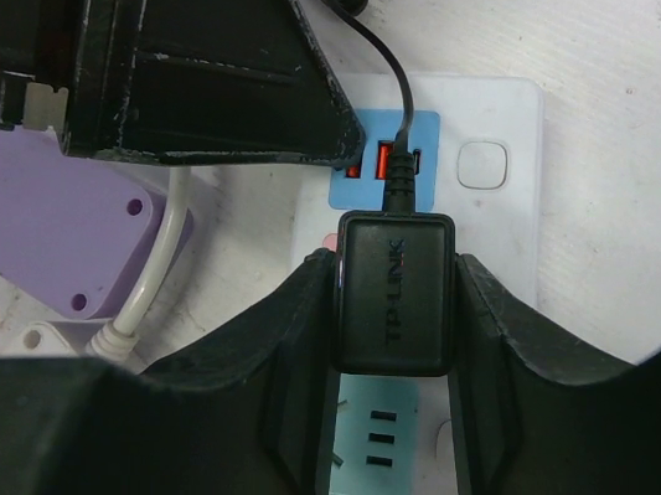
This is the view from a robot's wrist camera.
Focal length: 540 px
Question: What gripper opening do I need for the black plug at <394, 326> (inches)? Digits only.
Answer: 1.0

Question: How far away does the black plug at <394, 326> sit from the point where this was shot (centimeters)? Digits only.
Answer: 11.9

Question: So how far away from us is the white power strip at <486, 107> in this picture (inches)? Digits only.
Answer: 6.8

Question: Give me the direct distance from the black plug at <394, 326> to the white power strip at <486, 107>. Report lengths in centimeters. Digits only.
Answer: 8.3

